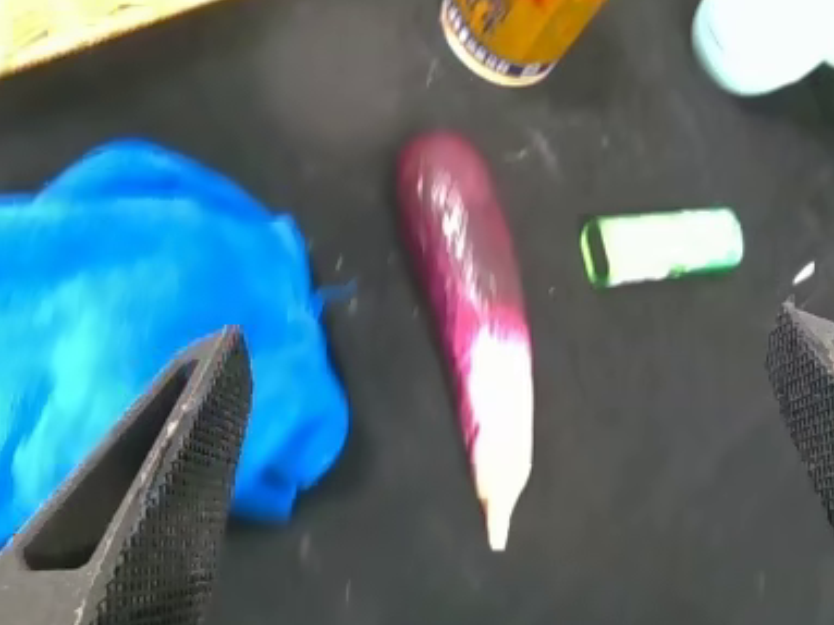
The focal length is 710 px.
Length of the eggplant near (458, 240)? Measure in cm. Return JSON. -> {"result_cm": 15.0}
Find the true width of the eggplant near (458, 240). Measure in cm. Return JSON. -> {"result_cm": 3.4}
